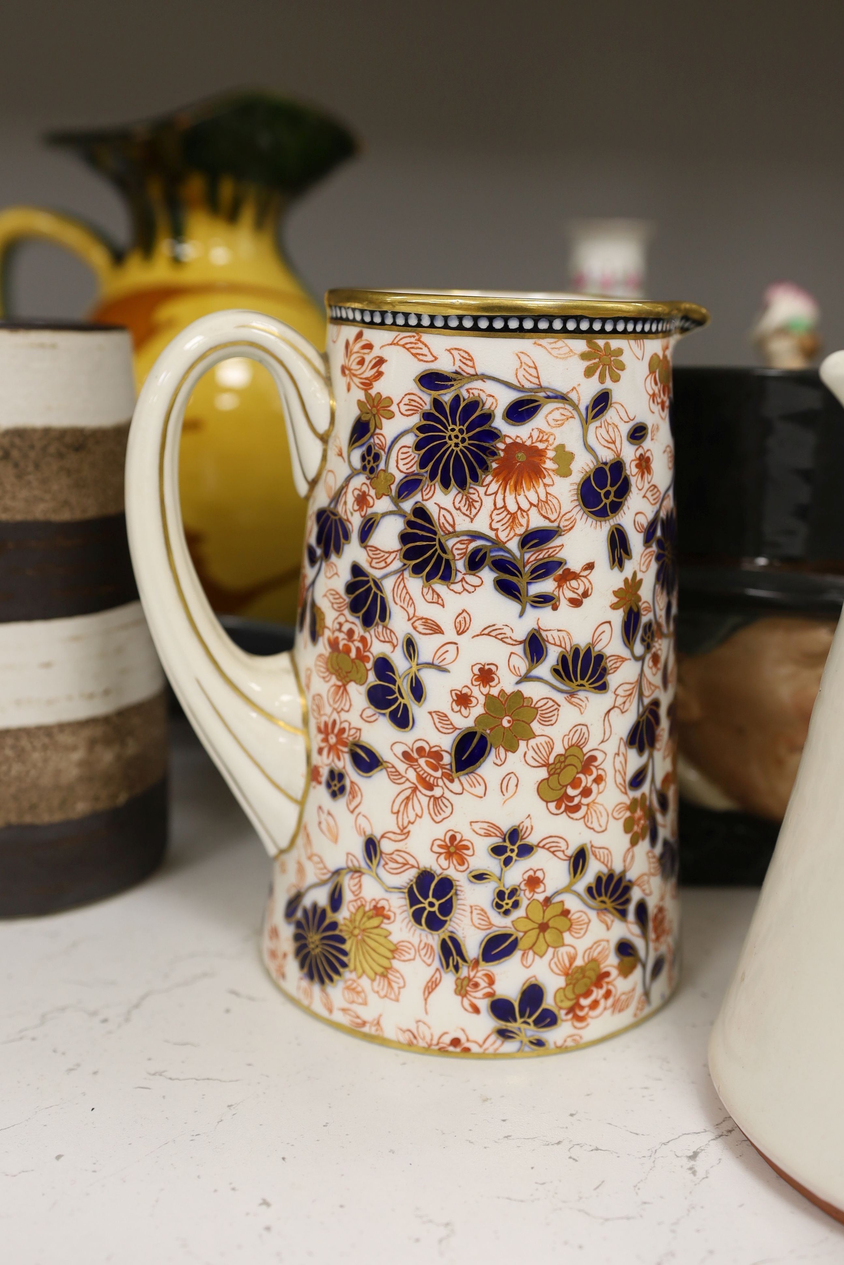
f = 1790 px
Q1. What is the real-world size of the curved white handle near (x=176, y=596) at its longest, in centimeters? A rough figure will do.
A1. around 13 centimeters

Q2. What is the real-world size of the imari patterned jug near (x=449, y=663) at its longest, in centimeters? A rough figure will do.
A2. around 17 centimeters

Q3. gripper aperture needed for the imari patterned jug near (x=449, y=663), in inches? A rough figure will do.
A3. 4 inches, roughly.

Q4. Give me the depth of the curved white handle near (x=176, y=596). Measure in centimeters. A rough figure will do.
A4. The camera is 42 centimeters from the curved white handle near (x=176, y=596).

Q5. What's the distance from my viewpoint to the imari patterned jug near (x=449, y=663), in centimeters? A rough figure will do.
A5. It's 40 centimeters away.

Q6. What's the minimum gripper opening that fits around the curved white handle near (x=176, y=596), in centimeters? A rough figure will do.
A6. I'd put it at 4 centimeters.

